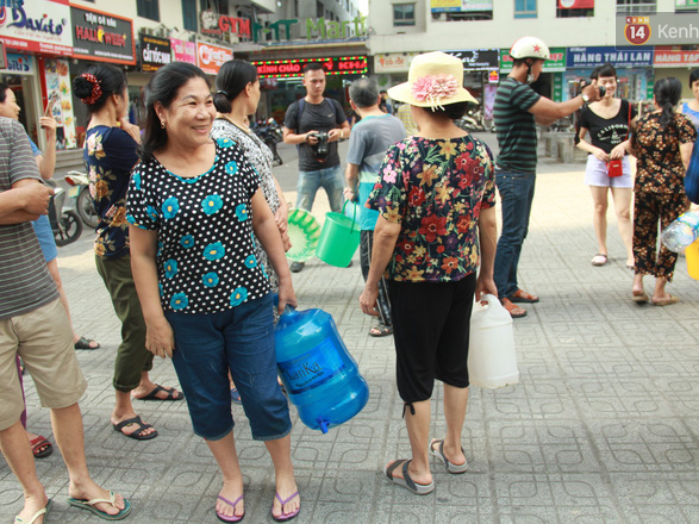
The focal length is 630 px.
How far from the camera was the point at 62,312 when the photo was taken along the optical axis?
8.89 ft

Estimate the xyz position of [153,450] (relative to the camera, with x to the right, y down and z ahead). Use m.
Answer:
(-1.03, 0.99, 3.36)

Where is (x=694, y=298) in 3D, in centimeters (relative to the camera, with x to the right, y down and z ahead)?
(290, 30, 524)

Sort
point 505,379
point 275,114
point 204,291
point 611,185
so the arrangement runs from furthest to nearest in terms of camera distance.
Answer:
1. point 275,114
2. point 611,185
3. point 505,379
4. point 204,291

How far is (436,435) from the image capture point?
10.9 feet

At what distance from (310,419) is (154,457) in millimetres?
1013

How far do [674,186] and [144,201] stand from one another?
4.19 meters

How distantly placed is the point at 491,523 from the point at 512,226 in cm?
283

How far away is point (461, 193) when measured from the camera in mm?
2626

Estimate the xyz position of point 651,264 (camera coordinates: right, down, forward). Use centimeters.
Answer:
(246, 2, 508)

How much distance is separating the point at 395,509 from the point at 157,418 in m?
1.64

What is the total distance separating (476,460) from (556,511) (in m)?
0.51

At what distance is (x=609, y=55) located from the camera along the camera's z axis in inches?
1325

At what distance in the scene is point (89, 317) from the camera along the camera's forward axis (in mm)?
5610

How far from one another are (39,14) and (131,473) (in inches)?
660

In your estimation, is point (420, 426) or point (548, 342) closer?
point (420, 426)

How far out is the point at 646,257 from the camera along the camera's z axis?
16.7 feet

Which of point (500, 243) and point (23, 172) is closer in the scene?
point (23, 172)

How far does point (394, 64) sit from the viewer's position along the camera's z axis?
3448 cm

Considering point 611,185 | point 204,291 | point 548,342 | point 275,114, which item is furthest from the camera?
point 275,114

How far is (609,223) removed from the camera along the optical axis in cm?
813

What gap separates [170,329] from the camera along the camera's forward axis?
2.59 metres
